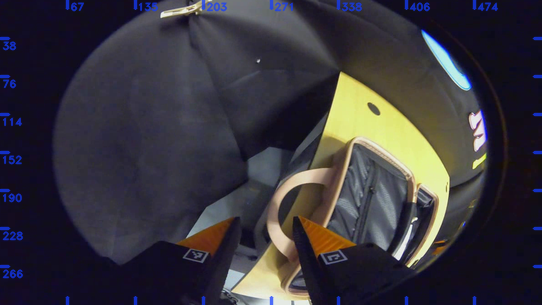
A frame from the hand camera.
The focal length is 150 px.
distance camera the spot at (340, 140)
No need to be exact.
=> Approximately 11 inches.
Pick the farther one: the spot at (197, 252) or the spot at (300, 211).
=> The spot at (300, 211).
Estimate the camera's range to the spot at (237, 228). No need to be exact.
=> Approximately 5 inches.
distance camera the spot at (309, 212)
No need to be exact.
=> Approximately 8 inches.
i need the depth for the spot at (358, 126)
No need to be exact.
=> Approximately 12 inches.
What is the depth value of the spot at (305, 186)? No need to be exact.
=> Approximately 9 inches.
